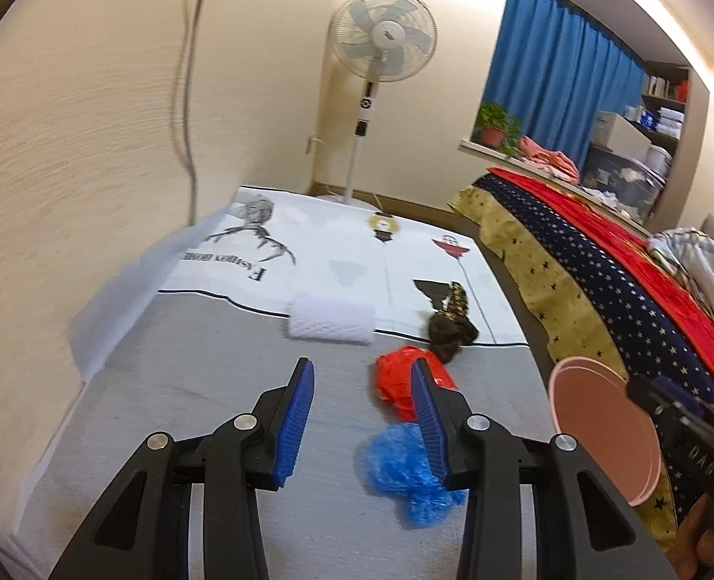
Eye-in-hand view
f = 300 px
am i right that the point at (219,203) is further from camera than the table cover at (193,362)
yes
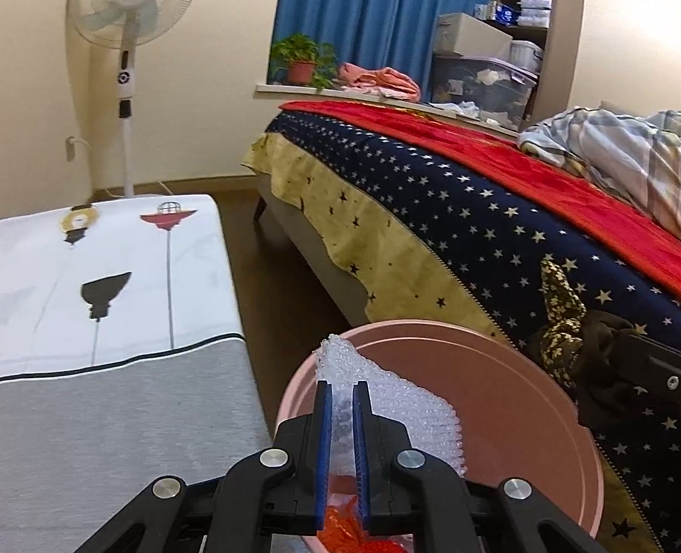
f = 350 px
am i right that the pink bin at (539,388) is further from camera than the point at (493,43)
no
